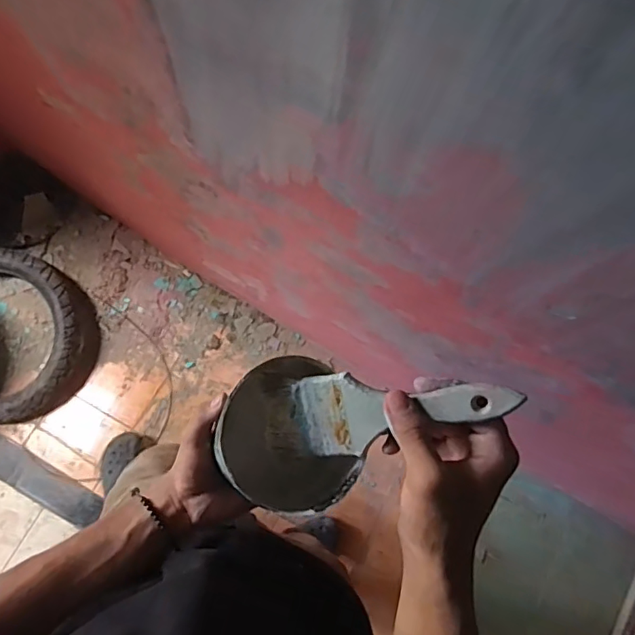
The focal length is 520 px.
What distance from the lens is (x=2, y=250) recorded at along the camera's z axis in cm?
155.0

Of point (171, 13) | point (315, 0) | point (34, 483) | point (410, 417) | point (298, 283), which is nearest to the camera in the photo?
point (410, 417)

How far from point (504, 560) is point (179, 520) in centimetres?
143.4

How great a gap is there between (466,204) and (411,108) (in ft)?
0.495

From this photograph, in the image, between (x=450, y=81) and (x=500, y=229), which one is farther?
(x=500, y=229)

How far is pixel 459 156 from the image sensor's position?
1.890 feet

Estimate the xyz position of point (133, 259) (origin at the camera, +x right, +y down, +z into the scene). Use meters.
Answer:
(-0.597, -0.188, 1.677)

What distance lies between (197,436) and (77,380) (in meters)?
1.289

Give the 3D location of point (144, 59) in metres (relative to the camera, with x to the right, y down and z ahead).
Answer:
(-0.253, -0.376, 0.762)

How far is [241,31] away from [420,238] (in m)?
0.365

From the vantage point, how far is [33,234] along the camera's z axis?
159.2 cm

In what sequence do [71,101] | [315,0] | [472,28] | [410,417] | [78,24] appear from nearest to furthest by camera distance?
[410,417] → [472,28] → [315,0] → [78,24] → [71,101]

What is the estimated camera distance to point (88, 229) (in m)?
1.652

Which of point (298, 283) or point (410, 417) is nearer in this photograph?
point (410, 417)

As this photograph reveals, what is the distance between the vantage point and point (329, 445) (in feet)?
1.310

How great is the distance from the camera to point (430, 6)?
17.54 inches

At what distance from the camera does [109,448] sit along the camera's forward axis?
148.3 centimetres

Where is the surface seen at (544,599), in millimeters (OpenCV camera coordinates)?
(670, 835, 1549)

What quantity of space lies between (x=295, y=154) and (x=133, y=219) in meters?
1.026

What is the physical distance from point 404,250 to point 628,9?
18.13 inches

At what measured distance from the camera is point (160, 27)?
0.662m

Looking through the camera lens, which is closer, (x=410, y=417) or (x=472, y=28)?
(x=410, y=417)

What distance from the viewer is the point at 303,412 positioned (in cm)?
40.1
